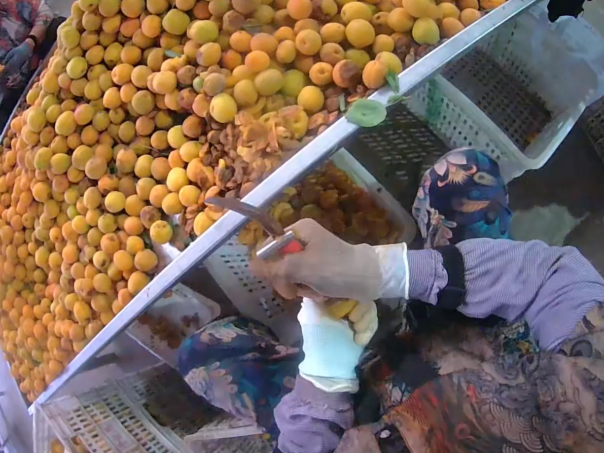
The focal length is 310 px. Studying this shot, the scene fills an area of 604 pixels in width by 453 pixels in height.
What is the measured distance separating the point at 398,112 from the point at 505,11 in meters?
0.480

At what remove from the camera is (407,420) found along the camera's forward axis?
26.2cm

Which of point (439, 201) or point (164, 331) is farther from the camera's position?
point (164, 331)

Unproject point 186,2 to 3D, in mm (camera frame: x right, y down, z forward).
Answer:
(-187, -371, 388)

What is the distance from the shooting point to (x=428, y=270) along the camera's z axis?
270 millimetres

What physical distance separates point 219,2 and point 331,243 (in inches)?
16.37

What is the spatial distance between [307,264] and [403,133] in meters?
0.670

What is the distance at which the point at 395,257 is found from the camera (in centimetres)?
27.6

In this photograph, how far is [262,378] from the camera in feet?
1.342

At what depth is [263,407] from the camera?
1.301 ft

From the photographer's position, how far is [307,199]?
29.09 inches

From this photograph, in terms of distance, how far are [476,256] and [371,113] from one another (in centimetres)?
20.8

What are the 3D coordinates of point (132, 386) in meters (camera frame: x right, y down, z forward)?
(-0.517, 0.494, 0.762)

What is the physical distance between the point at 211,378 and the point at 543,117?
1009mm

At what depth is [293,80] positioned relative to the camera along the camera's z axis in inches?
16.23

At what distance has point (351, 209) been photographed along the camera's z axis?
0.680 m

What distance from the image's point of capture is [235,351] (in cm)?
42.0

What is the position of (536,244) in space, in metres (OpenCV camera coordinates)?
(0.233, 0.018, 0.245)

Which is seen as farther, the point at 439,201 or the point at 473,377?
the point at 439,201

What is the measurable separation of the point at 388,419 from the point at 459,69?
2.870 feet

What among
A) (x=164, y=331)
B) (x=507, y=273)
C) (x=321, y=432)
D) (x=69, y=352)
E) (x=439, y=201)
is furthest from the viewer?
(x=164, y=331)

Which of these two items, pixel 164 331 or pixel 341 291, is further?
pixel 164 331

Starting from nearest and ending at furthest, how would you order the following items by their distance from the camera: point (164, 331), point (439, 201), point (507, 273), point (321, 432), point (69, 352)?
point (507, 273), point (321, 432), point (439, 201), point (69, 352), point (164, 331)
